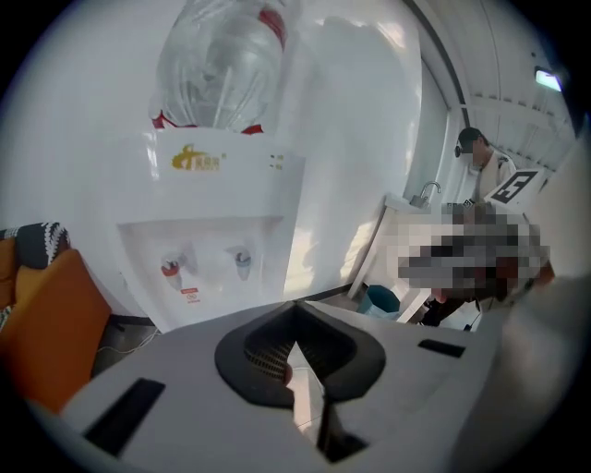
Is the spot at x=198, y=259 more than 40cm from where the picture was taken? Answer: nope
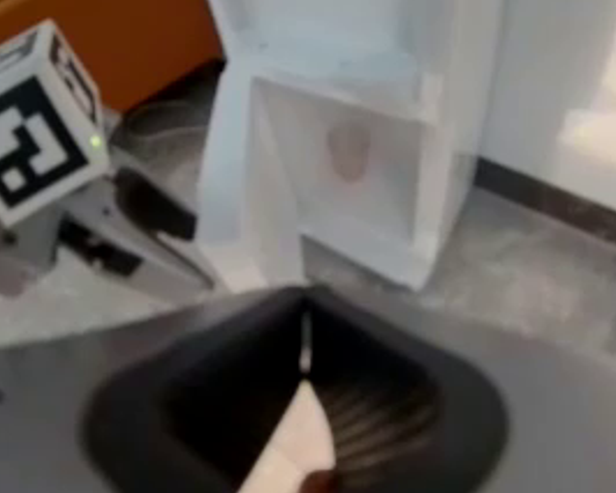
Is the spot at x=540, y=225 more than 84cm from where the picture was taken? Answer: nope
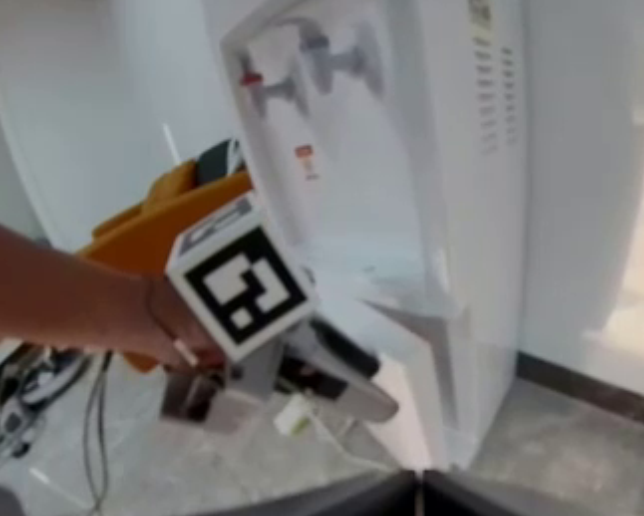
Is the spot at x=298, y=287 more than 10cm from where the picture was taken? Answer: yep
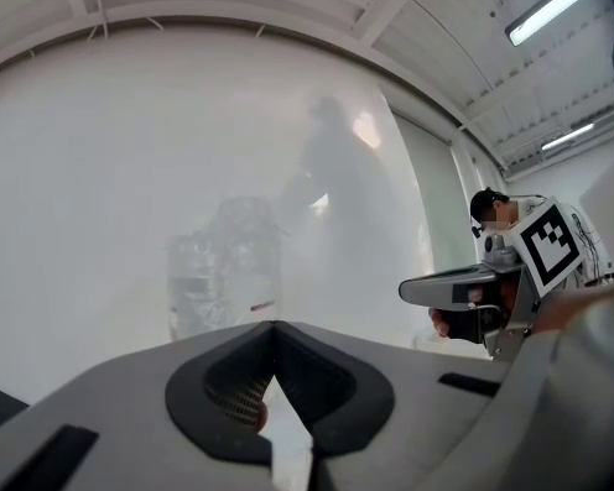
Is the spot at x=339, y=161 more than 130cm from where the picture was taken? Answer: nope
